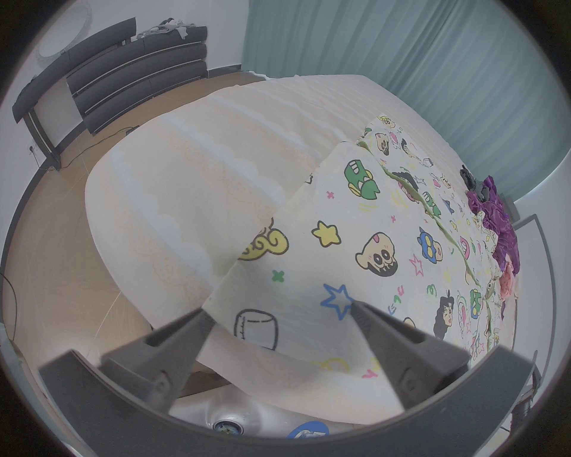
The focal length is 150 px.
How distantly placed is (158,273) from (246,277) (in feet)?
0.193

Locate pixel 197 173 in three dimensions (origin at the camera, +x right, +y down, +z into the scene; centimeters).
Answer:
(-7.1, -4.5, 11.2)

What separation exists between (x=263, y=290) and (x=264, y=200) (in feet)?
0.212

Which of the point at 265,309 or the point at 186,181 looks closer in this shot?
the point at 265,309

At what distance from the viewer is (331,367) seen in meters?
0.076

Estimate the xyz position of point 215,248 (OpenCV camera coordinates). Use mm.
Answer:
(-44, 13, 93)

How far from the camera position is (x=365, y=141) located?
187mm

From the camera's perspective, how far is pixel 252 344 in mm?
78

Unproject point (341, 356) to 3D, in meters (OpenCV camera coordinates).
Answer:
(0.037, 0.084, 0.080)

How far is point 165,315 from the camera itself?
73mm

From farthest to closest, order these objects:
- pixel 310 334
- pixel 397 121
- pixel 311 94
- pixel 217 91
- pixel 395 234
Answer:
pixel 397 121 → pixel 311 94 → pixel 217 91 → pixel 395 234 → pixel 310 334

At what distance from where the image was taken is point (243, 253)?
0.311 ft

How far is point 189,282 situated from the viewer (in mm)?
83

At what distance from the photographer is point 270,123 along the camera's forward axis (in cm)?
16.6

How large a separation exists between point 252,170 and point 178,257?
3.47 inches

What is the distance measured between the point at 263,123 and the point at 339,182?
0.374 ft

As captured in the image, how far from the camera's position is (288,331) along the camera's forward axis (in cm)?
8.0

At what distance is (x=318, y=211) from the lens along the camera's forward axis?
0.403ft

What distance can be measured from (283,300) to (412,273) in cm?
12.6

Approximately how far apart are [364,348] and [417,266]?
0.095 m

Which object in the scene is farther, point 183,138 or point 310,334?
point 183,138

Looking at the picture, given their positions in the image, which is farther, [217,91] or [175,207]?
[217,91]

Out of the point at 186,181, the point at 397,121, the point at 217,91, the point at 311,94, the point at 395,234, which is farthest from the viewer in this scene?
the point at 397,121
